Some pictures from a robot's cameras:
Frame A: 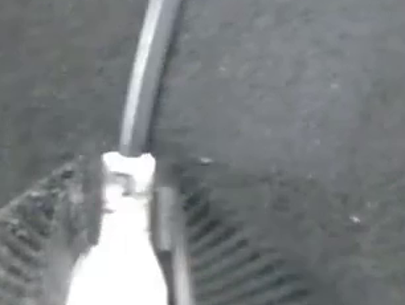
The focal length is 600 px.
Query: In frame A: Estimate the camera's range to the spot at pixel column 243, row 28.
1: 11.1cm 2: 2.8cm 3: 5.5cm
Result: 1
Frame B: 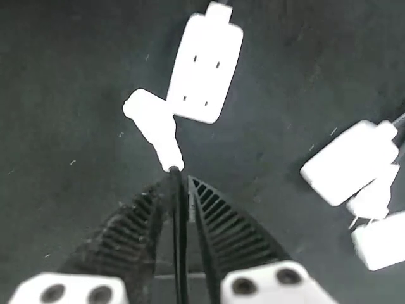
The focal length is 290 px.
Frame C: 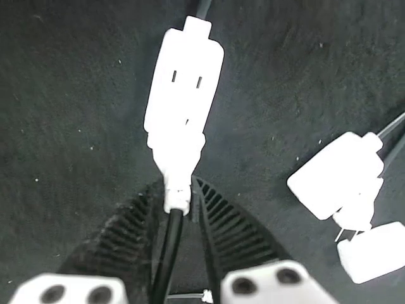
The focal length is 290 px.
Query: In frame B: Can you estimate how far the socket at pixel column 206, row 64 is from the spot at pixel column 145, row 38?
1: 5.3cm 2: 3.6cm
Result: 2
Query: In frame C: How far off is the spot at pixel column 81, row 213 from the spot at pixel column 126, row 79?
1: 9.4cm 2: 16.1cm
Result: 1
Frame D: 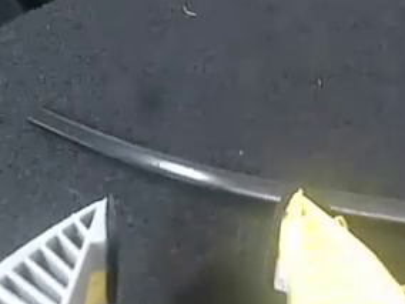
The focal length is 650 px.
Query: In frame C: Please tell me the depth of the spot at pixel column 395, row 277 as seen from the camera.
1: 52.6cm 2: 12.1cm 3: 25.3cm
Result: 3
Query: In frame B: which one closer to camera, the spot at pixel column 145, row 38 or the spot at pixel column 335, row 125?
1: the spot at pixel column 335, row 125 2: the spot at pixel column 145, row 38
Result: 2
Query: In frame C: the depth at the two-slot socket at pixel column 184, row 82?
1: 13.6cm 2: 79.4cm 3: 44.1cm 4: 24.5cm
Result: 1
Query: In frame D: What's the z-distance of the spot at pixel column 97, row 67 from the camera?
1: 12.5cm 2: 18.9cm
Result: 2
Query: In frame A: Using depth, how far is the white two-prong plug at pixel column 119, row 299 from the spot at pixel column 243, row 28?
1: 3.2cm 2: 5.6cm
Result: 2
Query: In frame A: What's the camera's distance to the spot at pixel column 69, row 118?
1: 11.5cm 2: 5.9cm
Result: 1
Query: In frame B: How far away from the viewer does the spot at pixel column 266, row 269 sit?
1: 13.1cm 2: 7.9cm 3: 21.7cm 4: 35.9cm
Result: 2
